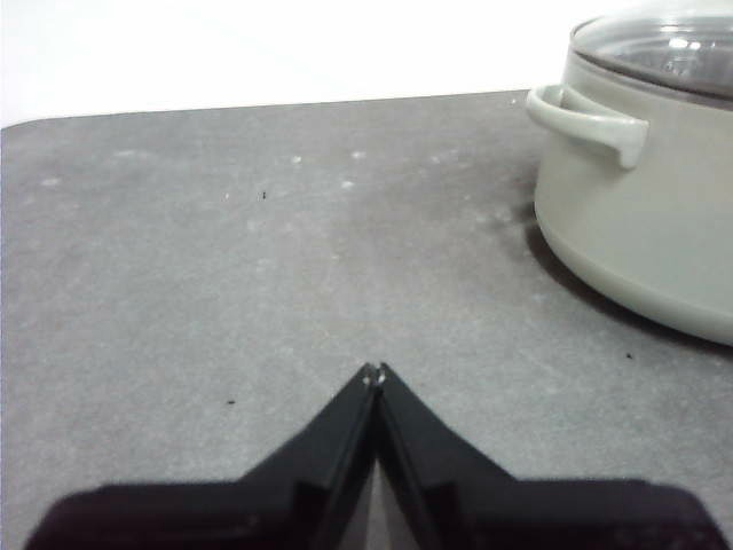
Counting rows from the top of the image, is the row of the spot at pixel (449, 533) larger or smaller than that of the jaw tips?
Larger.
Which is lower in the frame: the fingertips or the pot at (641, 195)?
The fingertips.
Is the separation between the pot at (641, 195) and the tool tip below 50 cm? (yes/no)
Yes.
